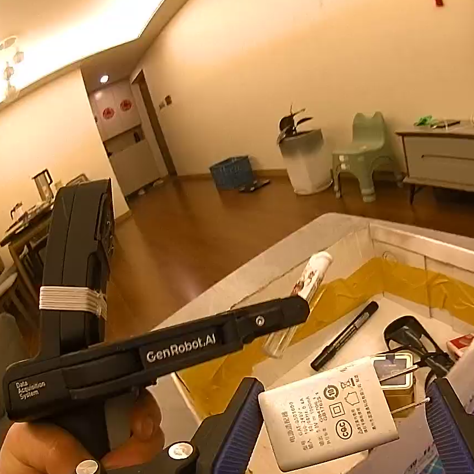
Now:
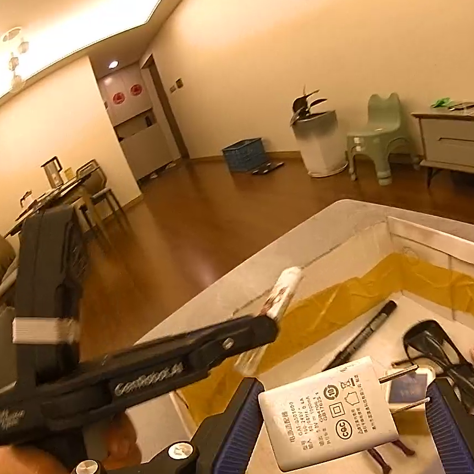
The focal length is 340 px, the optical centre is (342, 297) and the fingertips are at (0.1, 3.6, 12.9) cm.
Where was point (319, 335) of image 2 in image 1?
[307, 332]
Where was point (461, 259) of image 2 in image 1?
[435, 259]
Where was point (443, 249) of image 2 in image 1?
[419, 251]
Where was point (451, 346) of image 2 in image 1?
[428, 338]
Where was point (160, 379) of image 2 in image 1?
[194, 348]
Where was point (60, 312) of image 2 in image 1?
[90, 282]
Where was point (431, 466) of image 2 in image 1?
[406, 438]
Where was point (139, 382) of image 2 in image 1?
[172, 351]
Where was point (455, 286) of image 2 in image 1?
[431, 285]
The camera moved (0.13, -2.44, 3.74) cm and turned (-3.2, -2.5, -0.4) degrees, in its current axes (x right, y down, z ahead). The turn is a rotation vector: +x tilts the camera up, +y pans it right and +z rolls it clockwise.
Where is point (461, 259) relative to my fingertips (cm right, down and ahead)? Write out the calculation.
In image 1: (435, 259)
Lens distortion: small
Corrected for the turn = (435, 259) rotated by (3.2, 2.5, 0.4) degrees = (452, 240)
Disparity in y = 240 − 259 = -19 px
Pixels from centre = 240 − 297 = -57 px
Depth = (focal length × move down − pixels from centre × move ahead) ÷ disparity = (340 × (-2.44) − (-57) × 3.74) ÷ (-19) = (-829.6 − (-213.18)) ÷ (-19) = -616.42 ÷ (-19) = 32.4 cm
Right of the camera ≈ 11.8 cm
Down from the camera ≈ -3.9 cm
From the fingertips = (right, down, depth) − fingertips = (11.8, -3.9, 32.4) − (0.1, 3.6, 12.9) = (11.7, -7.5, 19.5) cm
Between the fingers? no
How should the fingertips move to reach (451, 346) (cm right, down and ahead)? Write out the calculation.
In image 1: (428, 338)
Lens distortion: small
Corrected for the turn = (428, 338) rotated by (3.2, 2.5, 0.4) degrees = (443, 320)
Disparity in y = 320 − 346 = -26 px
Pixels from centre = 320 − 297 = 23 px
Depth = (focal length × move down − pixels from centre × move ahead) ÷ disparity = (340 × (-2.44) − 23 × 3.74) ÷ (-26) = (-829.6 − 86.02) ÷ (-26) = -915.62 ÷ (-26) = 35.2 cm
Right of the camera ≈ 11.7 cm
Down from the camera ≈ 5.2 cm
From the fingertips = (right, down, depth) − fingertips = (11.7, 5.2, 35.2) − (0.1, 3.6, 12.9) = (11.6, 1.6, 22.3) cm
Between the fingers? no
